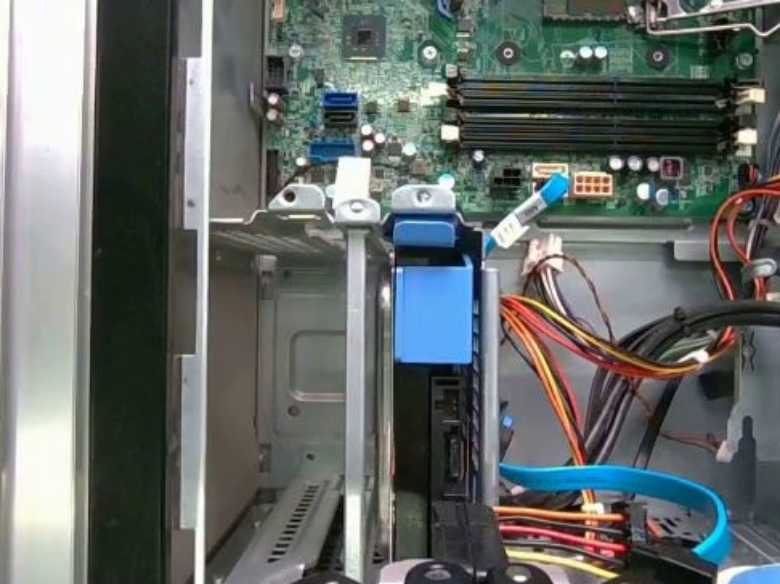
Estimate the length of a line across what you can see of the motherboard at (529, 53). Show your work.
Real size ≈ 23.9 cm
Edge pixels: (268, 53), (753, 53)
Size in pixels = 753 − 268 = 485 px
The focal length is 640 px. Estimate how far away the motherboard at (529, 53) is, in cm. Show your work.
Distance from the camera = focal length × real size / size in pixels = 640 × 23.9 / 485 = 31.5 cm
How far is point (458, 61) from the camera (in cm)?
31.2
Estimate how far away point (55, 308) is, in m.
0.328
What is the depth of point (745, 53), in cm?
31.2
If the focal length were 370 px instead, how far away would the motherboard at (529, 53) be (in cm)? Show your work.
Distance from the camera = focal length × real size / size in pixels = 370 × 23.9 / 485 = 18.2 cm
